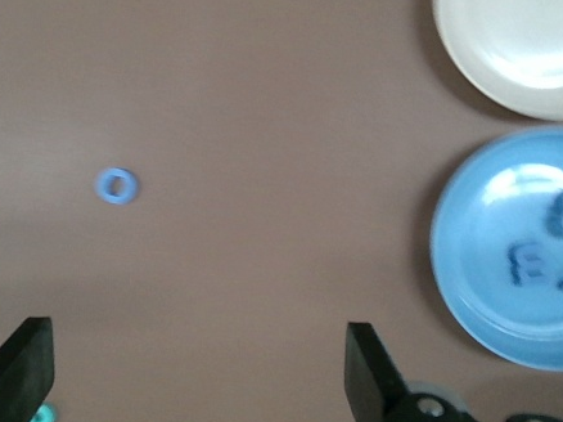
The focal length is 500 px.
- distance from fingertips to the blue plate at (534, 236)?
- 36.5 centimeters from the fingertips.
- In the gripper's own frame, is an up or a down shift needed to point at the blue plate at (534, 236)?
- The gripper should go down.
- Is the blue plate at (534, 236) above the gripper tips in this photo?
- Yes.
